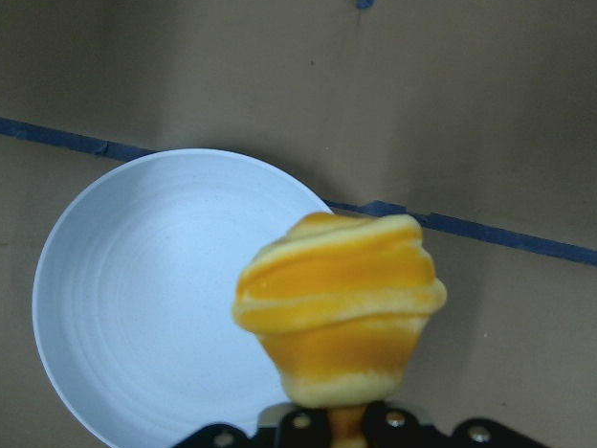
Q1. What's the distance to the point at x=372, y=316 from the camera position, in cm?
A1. Depth: 12.2 cm.

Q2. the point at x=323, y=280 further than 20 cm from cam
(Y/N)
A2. N

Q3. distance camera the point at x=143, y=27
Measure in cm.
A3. I'd estimate 26.5 cm.

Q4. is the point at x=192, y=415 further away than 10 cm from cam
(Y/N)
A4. Y

